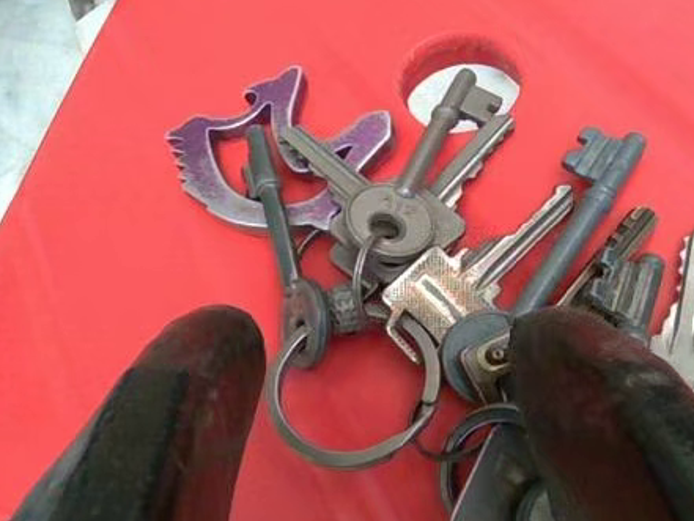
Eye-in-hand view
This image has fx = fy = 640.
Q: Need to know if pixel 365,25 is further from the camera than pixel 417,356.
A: Yes.
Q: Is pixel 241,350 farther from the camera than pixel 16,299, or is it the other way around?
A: Pixel 16,299.
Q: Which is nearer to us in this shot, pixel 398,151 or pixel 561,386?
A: Pixel 561,386.
